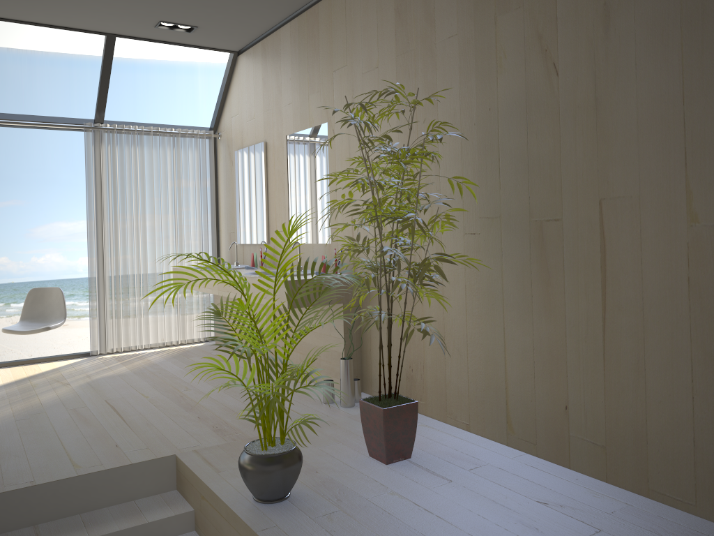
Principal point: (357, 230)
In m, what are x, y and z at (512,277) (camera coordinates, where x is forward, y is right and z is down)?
(2.95, 0.74, 0.22)

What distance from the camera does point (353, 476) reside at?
268 centimetres

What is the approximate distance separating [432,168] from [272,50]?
2329 mm

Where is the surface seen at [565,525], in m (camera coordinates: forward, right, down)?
(2.19, 0.74, 1.04)

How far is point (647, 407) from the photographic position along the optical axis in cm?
239

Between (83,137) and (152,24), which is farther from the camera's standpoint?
(83,137)

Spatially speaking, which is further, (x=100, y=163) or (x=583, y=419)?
(x=100, y=163)

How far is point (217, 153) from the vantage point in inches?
245

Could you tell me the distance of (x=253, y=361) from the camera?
5186 mm

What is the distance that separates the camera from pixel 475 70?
313cm

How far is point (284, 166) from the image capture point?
497 centimetres

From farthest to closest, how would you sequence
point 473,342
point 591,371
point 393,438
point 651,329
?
point 473,342
point 393,438
point 591,371
point 651,329

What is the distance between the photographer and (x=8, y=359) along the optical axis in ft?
46.5

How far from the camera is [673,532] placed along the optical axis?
2.12m

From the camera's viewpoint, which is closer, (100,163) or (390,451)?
(390,451)

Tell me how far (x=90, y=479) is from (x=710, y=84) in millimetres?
3013

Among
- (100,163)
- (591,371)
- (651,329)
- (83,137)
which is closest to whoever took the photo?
(651,329)

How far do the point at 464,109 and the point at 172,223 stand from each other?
11.8 feet

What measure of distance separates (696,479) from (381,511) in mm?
1150

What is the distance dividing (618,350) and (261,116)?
3.70m

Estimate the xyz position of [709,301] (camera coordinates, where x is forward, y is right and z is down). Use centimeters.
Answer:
(218, 124, 25)

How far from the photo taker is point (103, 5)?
4.48 metres

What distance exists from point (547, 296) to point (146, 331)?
4164mm
